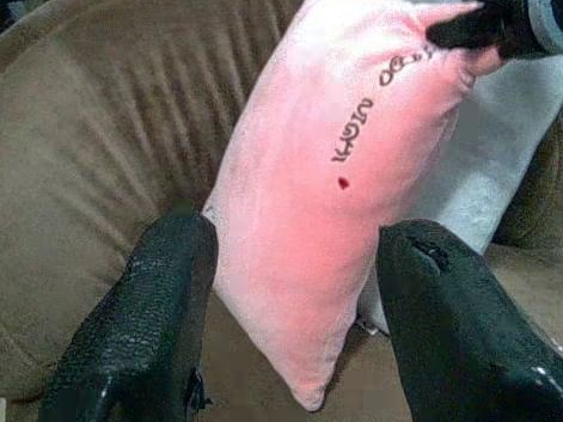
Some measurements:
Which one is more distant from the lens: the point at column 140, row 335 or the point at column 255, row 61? point at column 255, row 61
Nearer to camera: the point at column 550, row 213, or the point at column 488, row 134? point at column 488, row 134
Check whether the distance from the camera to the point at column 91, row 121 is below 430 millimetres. No.
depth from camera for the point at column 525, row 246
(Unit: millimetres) 713
